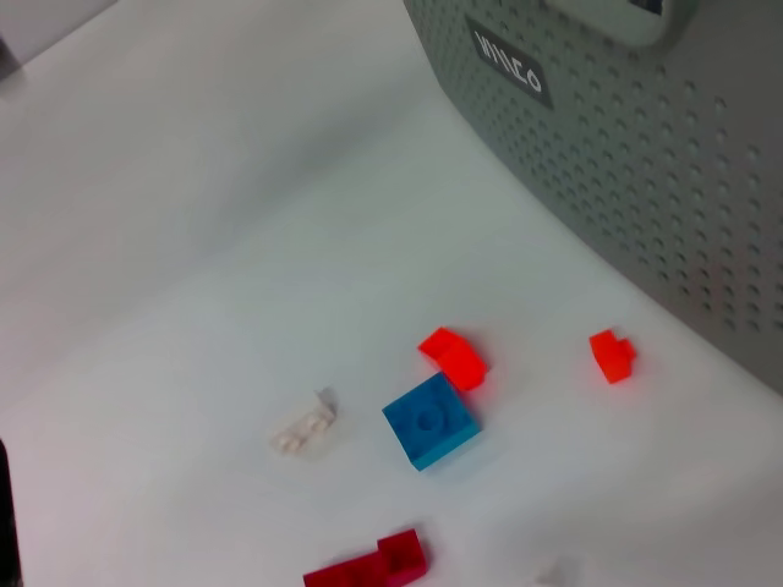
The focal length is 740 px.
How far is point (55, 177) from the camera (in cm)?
56.5
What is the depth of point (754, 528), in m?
0.260
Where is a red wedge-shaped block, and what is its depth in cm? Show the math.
Pixel: (455, 357)
Edges: (443, 371), (472, 343)
Span in the image = √((472 - 443)² + (371 - 343)²) = 40 px
True span ≈ 1.8 cm
Distance = focal length × true span / span in the image = 740 × 1.8 / 40 = 33.3 cm
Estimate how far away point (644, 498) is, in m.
0.280
